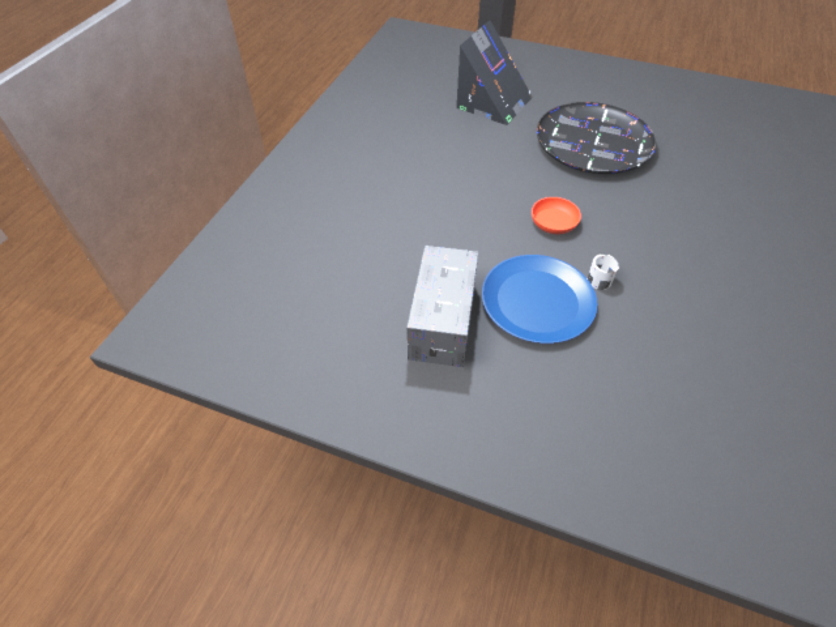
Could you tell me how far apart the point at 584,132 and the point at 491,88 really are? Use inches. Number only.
8
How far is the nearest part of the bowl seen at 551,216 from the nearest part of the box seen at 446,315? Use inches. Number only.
6
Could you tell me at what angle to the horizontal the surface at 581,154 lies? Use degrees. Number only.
0
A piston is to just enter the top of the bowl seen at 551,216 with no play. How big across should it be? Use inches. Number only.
3
